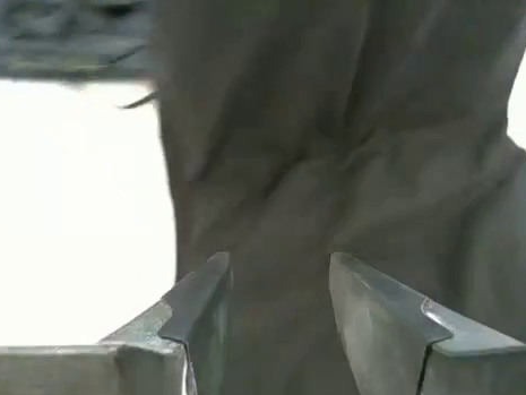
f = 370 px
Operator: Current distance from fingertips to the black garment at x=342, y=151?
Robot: Roughly 16.5 centimetres.
